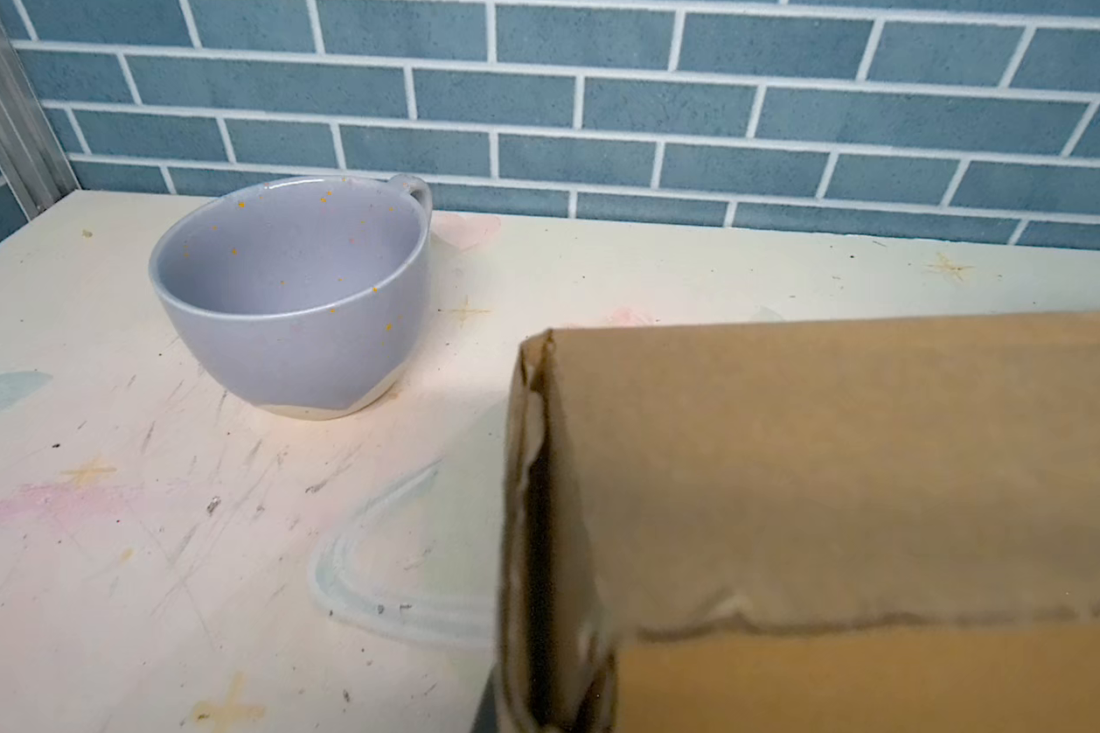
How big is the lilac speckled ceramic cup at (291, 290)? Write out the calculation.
Real span: about 12.4 cm
Edges: (289, 180), (295, 416)
Span in pixels = sqrt((295 - 289)^2 + (416 - 180)^2) = 236 px
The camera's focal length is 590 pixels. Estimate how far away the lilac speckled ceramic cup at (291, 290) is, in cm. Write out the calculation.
Depth = focal length * real span / span in pixels = 590 * 12.4 / 236 = 31.0 cm
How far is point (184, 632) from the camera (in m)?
0.210
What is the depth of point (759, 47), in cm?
39.4
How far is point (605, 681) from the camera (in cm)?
7.6
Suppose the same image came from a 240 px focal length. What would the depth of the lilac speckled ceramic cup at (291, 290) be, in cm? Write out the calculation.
Depth = focal length * real span / span in pixels = 240 * 12.4 / 236 = 12.6 cm
